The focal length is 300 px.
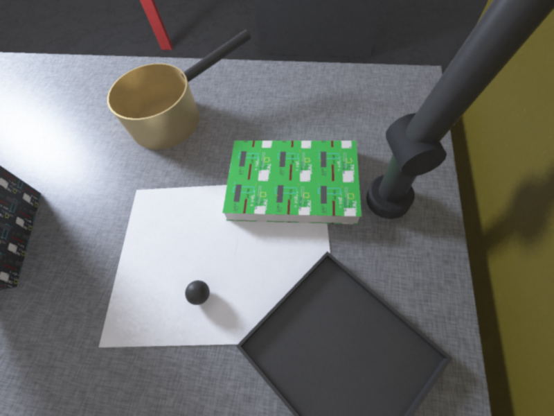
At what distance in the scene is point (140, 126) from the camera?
618mm

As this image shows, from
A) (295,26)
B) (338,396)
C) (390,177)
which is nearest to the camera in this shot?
(338,396)

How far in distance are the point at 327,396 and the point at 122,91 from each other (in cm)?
71.9

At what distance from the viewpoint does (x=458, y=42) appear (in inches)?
81.66

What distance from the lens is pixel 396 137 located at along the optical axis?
428mm

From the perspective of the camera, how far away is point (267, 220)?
57.2cm

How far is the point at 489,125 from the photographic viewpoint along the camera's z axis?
565 mm

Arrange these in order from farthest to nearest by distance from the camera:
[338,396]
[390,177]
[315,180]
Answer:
[315,180] → [390,177] → [338,396]

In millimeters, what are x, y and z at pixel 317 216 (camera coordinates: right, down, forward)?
(73, 16, 545)

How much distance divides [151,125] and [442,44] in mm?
2230

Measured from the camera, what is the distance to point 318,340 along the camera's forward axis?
468 millimetres

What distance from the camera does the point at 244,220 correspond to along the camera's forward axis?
57.9 cm

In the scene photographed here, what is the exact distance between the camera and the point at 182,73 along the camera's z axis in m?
0.657

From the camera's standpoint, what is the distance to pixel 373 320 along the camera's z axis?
0.475 metres

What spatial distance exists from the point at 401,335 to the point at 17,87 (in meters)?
1.102

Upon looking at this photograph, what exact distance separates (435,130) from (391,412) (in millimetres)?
382

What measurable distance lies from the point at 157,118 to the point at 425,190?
0.544m

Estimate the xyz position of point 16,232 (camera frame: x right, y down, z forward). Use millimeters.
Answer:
(-490, 46, 573)

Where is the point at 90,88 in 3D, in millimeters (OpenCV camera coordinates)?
(-494, -316, 804)

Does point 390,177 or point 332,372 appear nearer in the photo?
point 332,372

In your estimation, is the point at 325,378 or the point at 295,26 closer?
the point at 325,378

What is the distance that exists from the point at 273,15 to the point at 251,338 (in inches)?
79.74

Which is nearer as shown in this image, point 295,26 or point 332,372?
point 332,372
